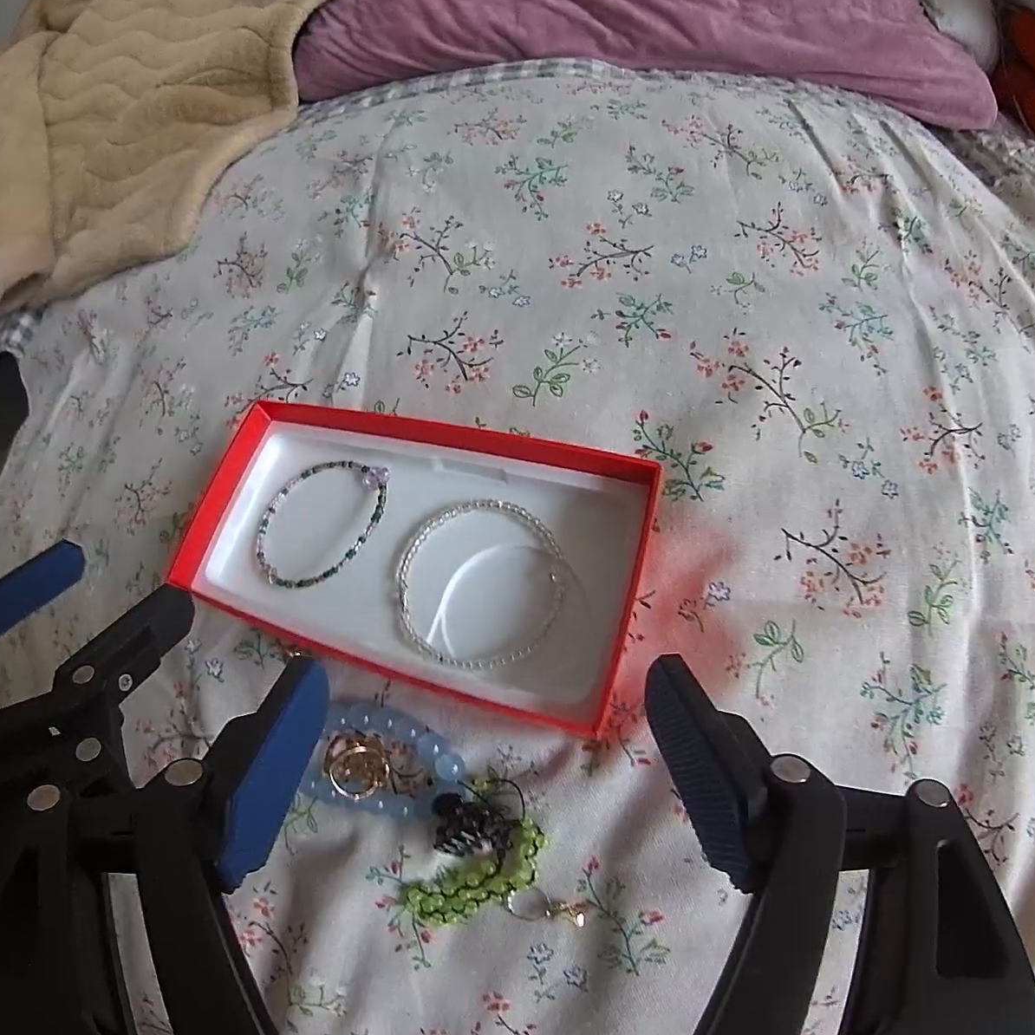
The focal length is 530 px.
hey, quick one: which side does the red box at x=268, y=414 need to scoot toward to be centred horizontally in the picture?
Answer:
Right.
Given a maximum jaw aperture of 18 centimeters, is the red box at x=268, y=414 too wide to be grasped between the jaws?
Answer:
No.
